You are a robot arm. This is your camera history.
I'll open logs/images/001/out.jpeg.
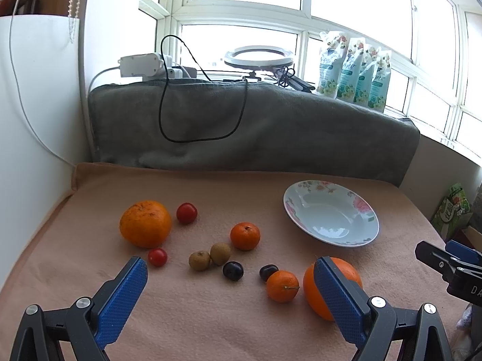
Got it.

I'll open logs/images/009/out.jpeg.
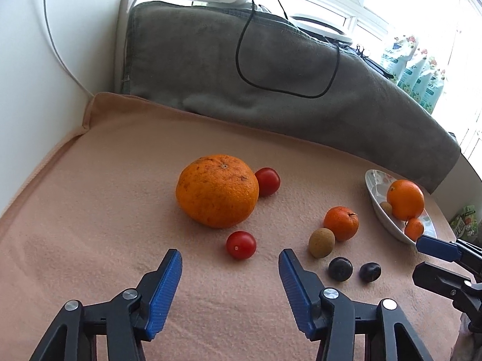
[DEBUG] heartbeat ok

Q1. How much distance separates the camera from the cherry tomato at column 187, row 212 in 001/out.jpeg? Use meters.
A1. around 0.314 m

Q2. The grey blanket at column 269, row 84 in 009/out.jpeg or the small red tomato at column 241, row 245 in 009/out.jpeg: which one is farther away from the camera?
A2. the grey blanket

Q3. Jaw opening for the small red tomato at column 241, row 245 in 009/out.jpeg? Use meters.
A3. around 0.025 m

